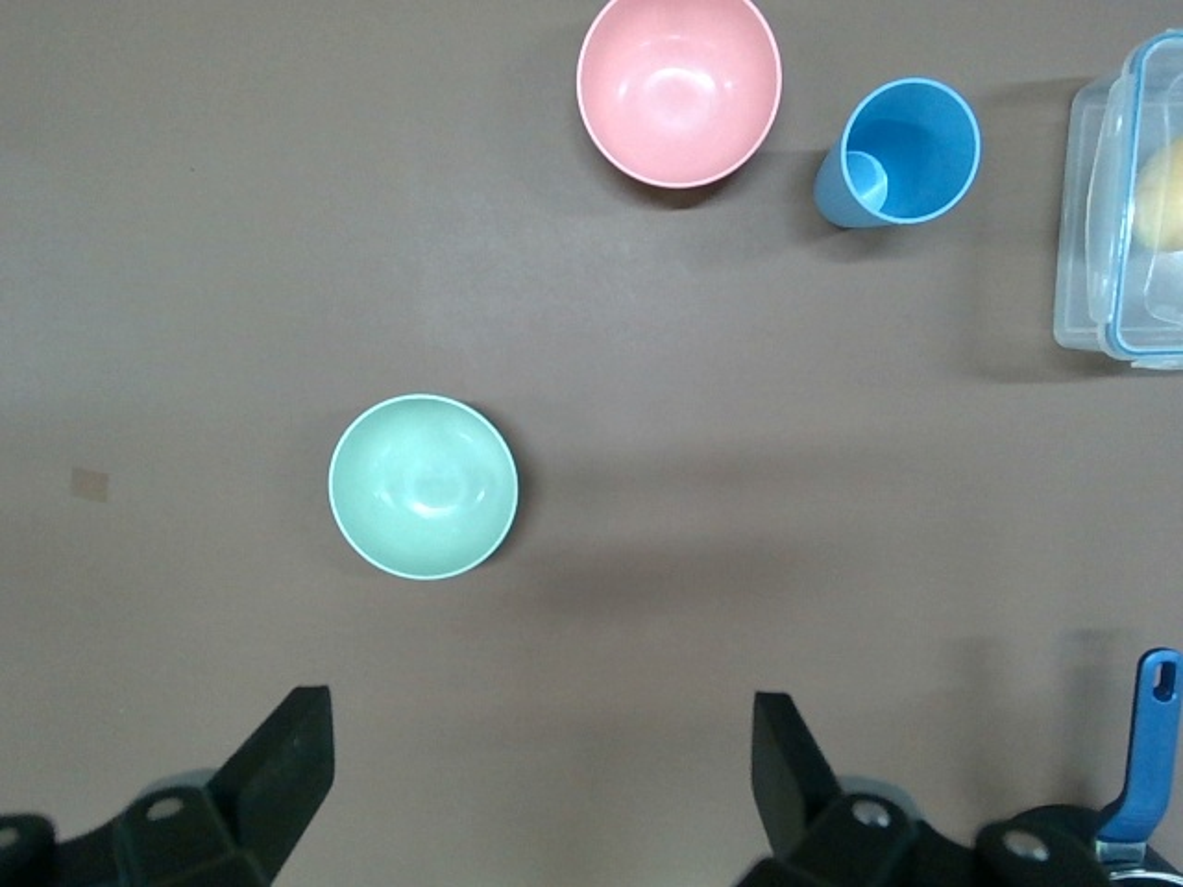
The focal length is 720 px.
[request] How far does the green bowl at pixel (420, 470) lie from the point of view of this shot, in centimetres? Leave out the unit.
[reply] 55.2
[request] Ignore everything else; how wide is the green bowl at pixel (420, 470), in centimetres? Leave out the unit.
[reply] 13.5
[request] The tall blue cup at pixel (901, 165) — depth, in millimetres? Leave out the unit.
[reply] 501
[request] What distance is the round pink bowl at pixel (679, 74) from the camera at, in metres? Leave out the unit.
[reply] 0.506
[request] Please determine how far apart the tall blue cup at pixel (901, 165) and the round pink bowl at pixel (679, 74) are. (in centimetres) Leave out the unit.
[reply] 16.9
